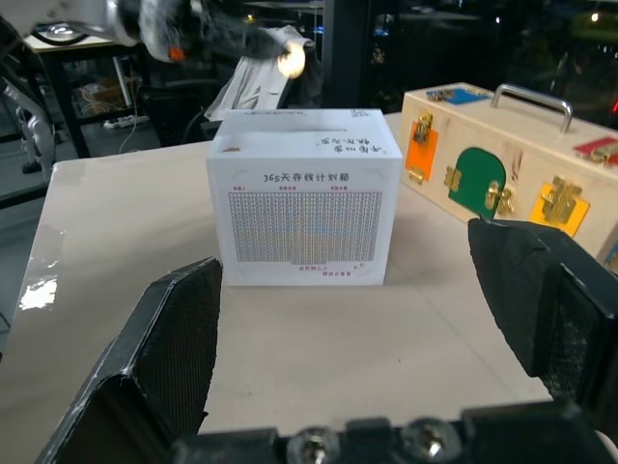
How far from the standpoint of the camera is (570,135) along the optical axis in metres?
0.402

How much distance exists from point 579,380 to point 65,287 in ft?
1.375

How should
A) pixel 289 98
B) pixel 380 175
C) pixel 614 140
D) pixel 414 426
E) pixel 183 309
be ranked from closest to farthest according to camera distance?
pixel 414 426, pixel 183 309, pixel 380 175, pixel 614 140, pixel 289 98

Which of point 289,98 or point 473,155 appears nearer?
point 473,155

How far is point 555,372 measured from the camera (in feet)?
0.229

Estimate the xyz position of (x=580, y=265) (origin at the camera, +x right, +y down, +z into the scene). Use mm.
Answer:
(49, 6, 66)

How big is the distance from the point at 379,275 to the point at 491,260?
0.943 feet

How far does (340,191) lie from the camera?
327mm

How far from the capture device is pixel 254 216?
343 mm

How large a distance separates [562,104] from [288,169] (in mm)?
323

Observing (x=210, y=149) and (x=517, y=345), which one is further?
(x=210, y=149)

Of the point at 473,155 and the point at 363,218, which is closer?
the point at 363,218

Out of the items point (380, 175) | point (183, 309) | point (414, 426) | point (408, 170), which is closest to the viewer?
point (414, 426)

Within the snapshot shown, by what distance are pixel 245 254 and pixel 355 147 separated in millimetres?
142

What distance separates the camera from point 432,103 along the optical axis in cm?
47.7

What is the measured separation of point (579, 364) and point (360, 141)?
0.294 m

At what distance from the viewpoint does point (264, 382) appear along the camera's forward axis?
0.311 meters

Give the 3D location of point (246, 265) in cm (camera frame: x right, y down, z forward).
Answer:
(-5.5, 3.3, 36.9)

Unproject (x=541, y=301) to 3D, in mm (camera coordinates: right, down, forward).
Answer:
(44, 13, 70)

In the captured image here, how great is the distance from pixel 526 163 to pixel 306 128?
23.1 cm

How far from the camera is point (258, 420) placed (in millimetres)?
280

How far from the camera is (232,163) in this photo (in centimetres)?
32.0

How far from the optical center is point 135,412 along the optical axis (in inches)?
2.39
